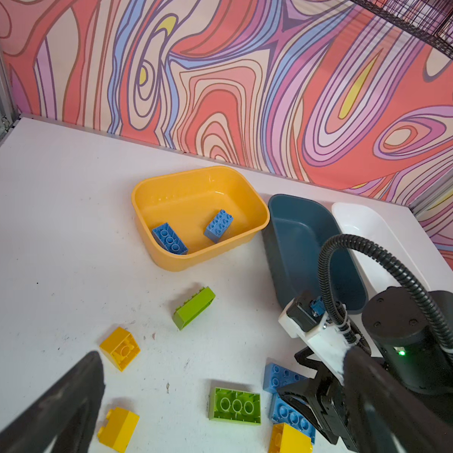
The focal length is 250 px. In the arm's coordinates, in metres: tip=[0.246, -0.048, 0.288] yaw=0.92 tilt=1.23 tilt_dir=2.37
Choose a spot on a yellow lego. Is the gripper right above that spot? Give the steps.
Yellow lego: at (116, 433)
Going straight down, the gripper lands at: (137, 441)
Offset right in the image ≈ -0.025 m
Offset up in the image ≈ 0.005 m
Image right, in the arm's axes = (cos(yaw), sin(yaw)) = (cos(0.92), sin(0.92)) = (0.606, 0.796)
Image up, in the arm's axes = (-sin(yaw), cos(yaw)) = (-0.796, 0.606)
Move = offset right × image right + offset up × image up = -0.025 × (0.606, 0.796) + 0.005 × (-0.796, 0.606) = (-0.019, -0.017) m
Goal = tip + move = (0.246, -0.048) + (-0.019, -0.017) = (0.227, -0.065) m
Distance to move = √((-0.019)² + (-0.017)²) = 0.025 m
Lined up (within 0.02 m)? 0.025 ≥ 0.02, so no
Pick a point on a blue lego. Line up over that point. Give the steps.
Blue lego: at (222, 221)
Going straight down, the gripper lands at: (137, 441)
Offset right in the image ≈ 0.094 m
Offset up in the image ≈ 0.319 m
Image right, in the arm's axes = (cos(yaw), sin(yaw)) = (cos(0.92), sin(0.92)) = (0.606, 0.796)
Image up, in the arm's axes = (-sin(yaw), cos(yaw)) = (-0.796, 0.606)
Move = offset right × image right + offset up × image up = 0.094 × (0.606, 0.796) + 0.319 × (-0.796, 0.606) = (-0.197, 0.268) m
Goal = tip + move = (0.246, -0.048) + (-0.197, 0.268) = (0.049, 0.220) m
Distance to move = √((-0.197)² + 0.268²) = 0.333 m
Lined up already (within 0.02 m)? 0.333 ≥ 0.02, so no
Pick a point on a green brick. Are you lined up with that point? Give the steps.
Green brick: at (234, 406)
Going straight down, the gripper lands at: (137, 441)
Offset right in the image ≈ 0.115 m
Offset up in the image ≈ 0.034 m
Image right, in the arm's axes = (cos(yaw), sin(yaw)) = (cos(0.92), sin(0.92)) = (0.606, 0.796)
Image up, in the arm's axes = (-sin(yaw), cos(yaw)) = (-0.796, 0.606)
Move = offset right × image right + offset up × image up = 0.115 × (0.606, 0.796) + 0.034 × (-0.796, 0.606) = (0.043, 0.112) m
Goal = tip + move = (0.246, -0.048) + (0.043, 0.112) = (0.289, 0.064) m
Distance to move = √(0.043² + 0.112²) = 0.120 m
Lined up (within 0.02 m)? 0.120 ≥ 0.02, so no
